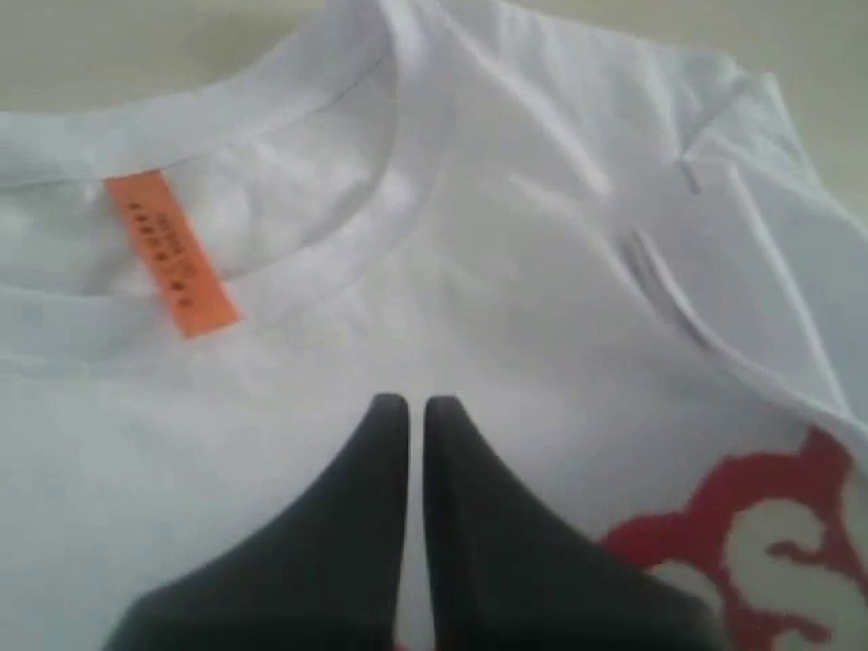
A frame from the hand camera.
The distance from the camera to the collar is 19 cm.
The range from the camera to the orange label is 17 cm.
